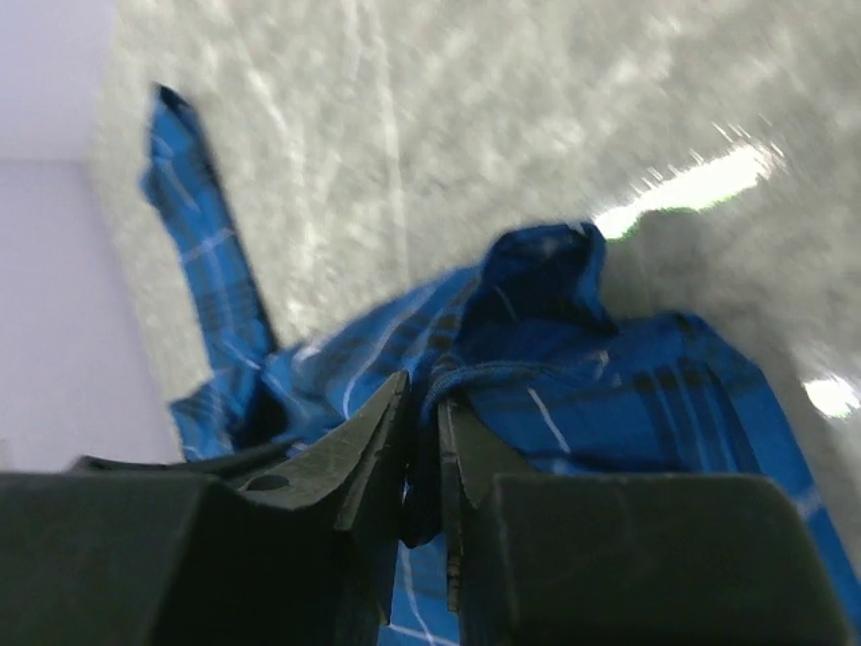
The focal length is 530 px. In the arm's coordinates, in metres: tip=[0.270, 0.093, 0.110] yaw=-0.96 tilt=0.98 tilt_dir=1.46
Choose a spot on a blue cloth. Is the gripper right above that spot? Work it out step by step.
Blue cloth: at (593, 393)
Going straight down, the gripper lands at: (562, 335)
Gap right in the image ≈ 0.023 m
Gap up in the image ≈ -0.011 m
Image right, in the arm's axes = (cos(yaw), sin(yaw)) = (cos(-0.96), sin(-0.96)) = (0.574, -0.819)
Image up, in the arm's axes = (-sin(yaw), cos(yaw)) = (0.819, 0.574)
Move = gap right × image right + gap up × image up = 0.023 × (0.574, -0.819) + (-0.011) × (0.819, 0.574) = (0.004, -0.025) m
Goal = tip + move = (0.270, 0.093) + (0.004, -0.025) = (0.274, 0.068) m
Length of the move = √(0.004² + (-0.025)²) = 0.025 m
Lined up (within 0.02 m)? 0.025 ≥ 0.02, so no
